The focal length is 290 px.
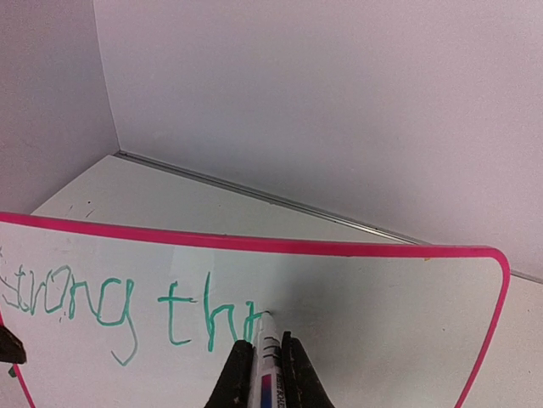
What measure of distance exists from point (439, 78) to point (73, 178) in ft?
2.75

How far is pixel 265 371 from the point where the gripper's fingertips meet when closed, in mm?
23

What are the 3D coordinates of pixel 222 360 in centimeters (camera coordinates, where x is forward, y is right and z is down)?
(14.0, -2.3, 8.2)

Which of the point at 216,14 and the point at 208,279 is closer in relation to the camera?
the point at 208,279

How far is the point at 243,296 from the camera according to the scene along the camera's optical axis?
0.13 metres

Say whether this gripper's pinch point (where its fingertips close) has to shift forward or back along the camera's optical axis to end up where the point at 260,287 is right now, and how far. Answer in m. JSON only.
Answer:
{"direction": "forward", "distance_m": 0.040}

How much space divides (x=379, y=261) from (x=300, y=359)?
74 mm

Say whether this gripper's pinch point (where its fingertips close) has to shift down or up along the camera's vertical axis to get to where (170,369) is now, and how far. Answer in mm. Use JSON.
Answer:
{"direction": "down", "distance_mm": 41}

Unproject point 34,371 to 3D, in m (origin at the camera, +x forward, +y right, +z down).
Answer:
(0.149, -0.176, 0.127)

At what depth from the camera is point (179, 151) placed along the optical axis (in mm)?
678

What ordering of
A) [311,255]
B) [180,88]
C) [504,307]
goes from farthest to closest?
[180,88]
[504,307]
[311,255]

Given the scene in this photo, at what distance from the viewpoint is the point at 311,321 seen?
0.446ft

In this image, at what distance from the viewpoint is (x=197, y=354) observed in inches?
5.49

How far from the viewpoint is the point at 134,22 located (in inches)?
19.93

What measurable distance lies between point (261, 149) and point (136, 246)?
1.495 feet

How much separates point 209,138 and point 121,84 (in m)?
0.29

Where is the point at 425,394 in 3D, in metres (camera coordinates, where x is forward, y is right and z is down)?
(0.145, 0.106, 0.125)

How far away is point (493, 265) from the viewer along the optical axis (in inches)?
5.54

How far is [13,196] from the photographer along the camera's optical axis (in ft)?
1.63

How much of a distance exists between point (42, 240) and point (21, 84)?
0.57 meters

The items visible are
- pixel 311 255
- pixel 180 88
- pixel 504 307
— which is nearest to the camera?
pixel 311 255

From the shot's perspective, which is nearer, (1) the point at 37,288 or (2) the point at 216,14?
(1) the point at 37,288

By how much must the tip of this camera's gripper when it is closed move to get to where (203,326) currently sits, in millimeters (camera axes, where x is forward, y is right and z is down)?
(43, -34, 10)

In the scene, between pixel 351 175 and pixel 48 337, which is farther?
pixel 351 175

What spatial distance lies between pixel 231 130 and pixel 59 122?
17.13 inches

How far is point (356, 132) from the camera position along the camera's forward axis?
0.46 m

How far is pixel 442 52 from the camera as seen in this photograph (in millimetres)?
316
